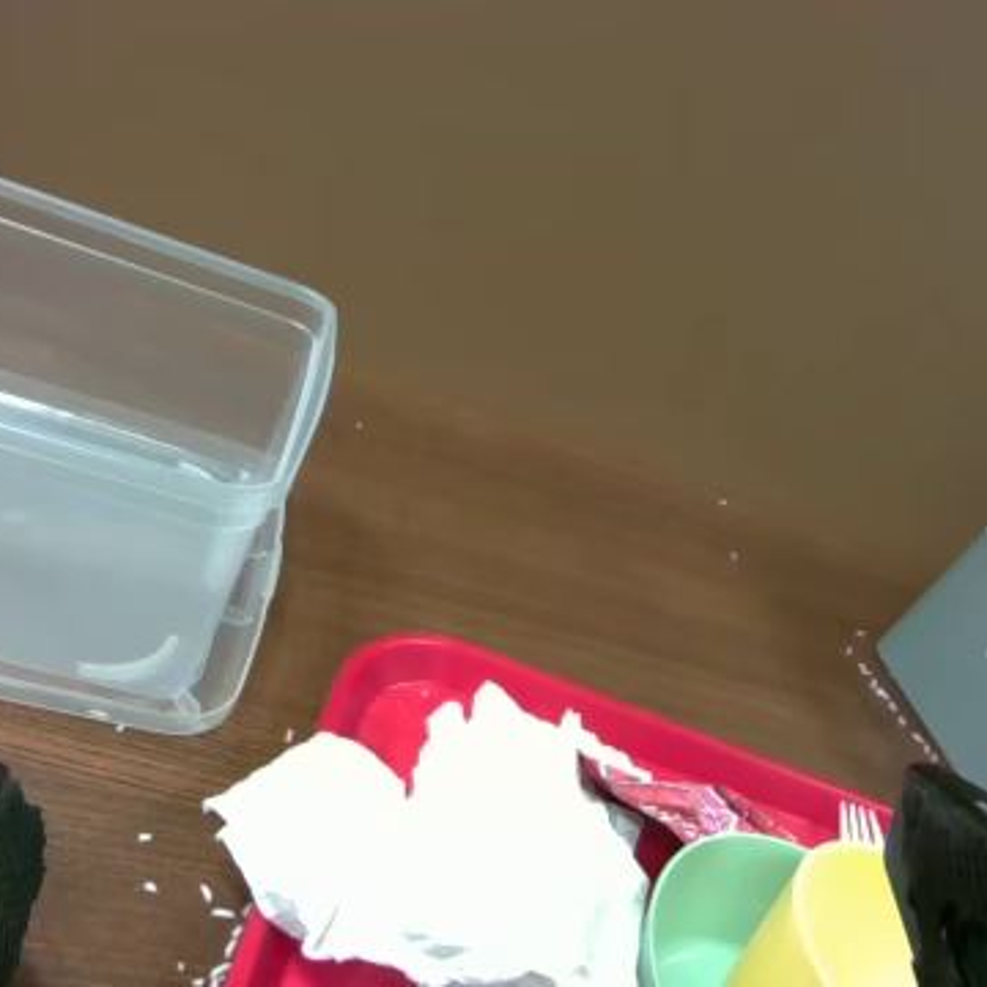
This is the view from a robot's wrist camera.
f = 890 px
Q1. Give the along-axis distance from the fingertip plane to the yellow cup. Give it in millimetres.
A1. 106 millimeters.

Q2. how far is the green bowl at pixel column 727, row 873 away from the gripper tips
Give it in millimetres.
A2. 239 millimeters.

Q3. How far is the red wrapper at pixel column 697, row 810 from the tool's pointing line, up or down, in the wrist camera image in millimetres?
A3. Down: 182 millimeters.

Q4. how far left-right is the yellow cup relative to the hand
Give it in millimetres.
A4. Right: 114 millimeters.

